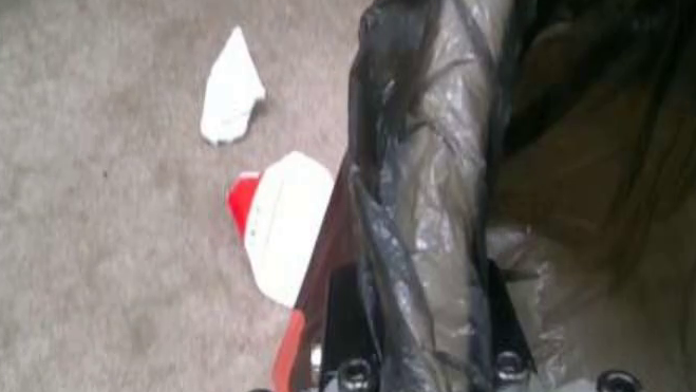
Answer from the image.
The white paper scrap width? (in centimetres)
My estimate is 6.5 cm.
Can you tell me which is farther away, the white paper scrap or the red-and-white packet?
My answer is the white paper scrap.
